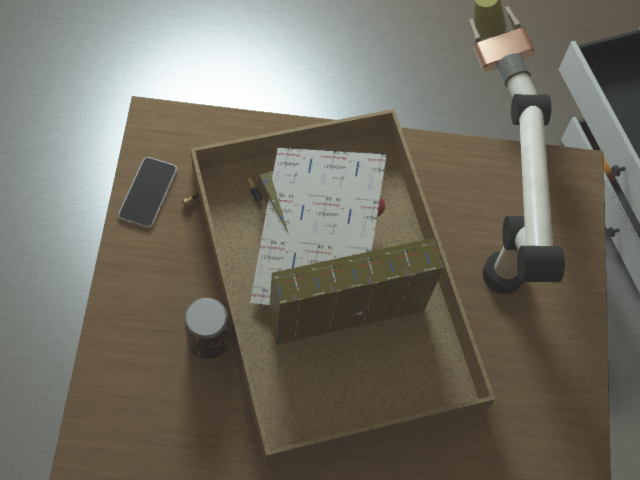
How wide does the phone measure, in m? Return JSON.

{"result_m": 0.07}

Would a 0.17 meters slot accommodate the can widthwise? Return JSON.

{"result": true}

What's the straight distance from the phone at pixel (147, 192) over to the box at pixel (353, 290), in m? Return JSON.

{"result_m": 0.50}

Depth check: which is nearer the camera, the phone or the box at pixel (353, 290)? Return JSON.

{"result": "box"}

